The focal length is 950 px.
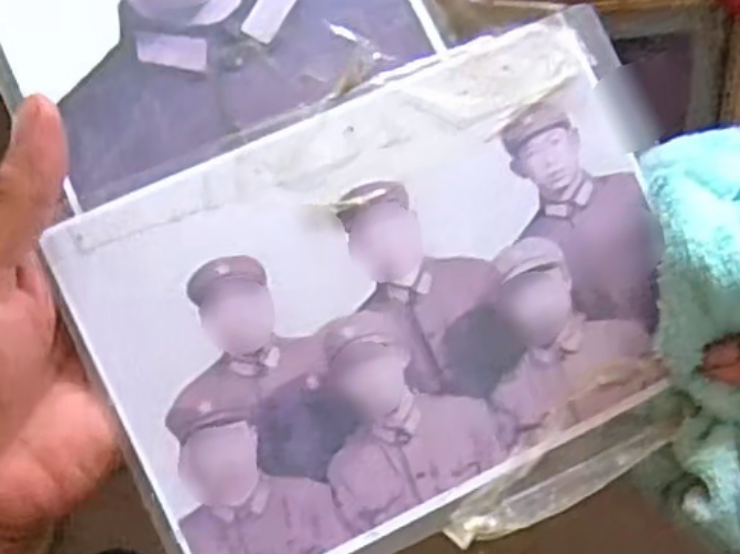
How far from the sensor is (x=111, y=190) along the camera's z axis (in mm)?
336

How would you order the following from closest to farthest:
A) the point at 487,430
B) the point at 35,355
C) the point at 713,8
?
the point at 35,355 < the point at 487,430 < the point at 713,8

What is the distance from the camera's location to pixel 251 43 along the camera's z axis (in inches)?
14.02

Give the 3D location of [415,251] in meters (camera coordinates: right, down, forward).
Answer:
(0.017, -0.009, 0.345)

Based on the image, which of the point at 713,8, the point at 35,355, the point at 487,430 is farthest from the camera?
the point at 713,8

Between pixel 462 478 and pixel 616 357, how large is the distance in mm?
73

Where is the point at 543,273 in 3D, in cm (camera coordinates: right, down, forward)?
(6.4, -0.1, 35.2)

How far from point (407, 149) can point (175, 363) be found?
0.114 m

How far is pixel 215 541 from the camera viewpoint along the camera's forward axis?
32.9 cm

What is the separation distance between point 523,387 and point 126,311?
0.478 ft

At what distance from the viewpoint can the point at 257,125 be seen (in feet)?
1.139

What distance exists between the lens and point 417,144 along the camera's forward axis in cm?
35.2

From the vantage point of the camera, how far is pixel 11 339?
12.09 inches

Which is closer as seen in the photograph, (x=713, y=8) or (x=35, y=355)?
(x=35, y=355)

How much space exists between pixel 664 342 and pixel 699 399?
3.0 centimetres

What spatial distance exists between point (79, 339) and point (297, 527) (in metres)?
0.100

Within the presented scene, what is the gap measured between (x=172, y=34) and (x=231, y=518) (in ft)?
0.583

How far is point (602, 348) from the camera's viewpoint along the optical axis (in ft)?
1.159

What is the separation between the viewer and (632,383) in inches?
13.95

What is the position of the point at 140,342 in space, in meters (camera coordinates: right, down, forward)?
(-0.080, 0.023, 0.330)

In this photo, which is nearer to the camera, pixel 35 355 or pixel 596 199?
pixel 35 355

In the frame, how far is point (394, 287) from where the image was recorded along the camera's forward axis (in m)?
0.343

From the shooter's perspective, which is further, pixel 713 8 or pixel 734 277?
pixel 713 8
